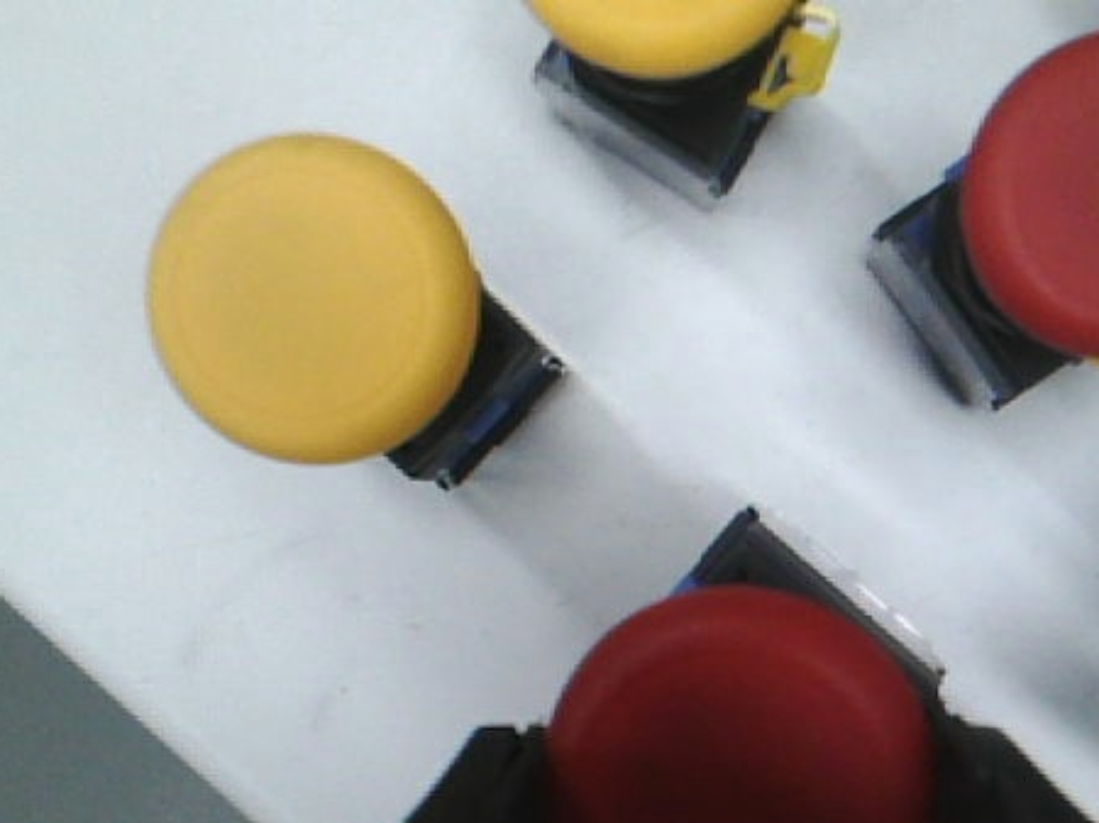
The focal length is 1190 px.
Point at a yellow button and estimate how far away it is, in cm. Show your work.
Position in the image: (313, 282)
Endpoints: (194, 181), (431, 417)
Size in pixels = √((431 - 194)² + (417 - 181)²) = 334 px
Actual size ≈ 3.8 cm
Distance from the camera = focal length × actual size / size in pixels = 1190 × 3.8 / 334 = 13.5 cm
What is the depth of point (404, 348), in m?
0.14
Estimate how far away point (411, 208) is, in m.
0.14
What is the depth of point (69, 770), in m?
0.97
